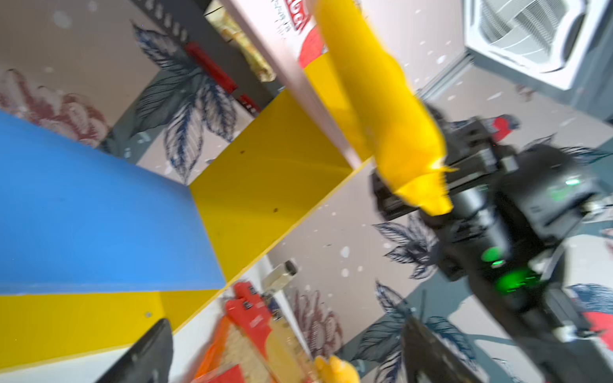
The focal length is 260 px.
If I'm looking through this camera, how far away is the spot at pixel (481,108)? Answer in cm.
85.1 cm
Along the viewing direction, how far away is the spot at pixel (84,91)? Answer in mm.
449 mm
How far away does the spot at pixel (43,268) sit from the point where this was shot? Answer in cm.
21.1 cm
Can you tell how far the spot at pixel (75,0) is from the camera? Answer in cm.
36.9 cm
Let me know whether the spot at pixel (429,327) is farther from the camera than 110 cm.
no
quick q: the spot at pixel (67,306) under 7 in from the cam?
no
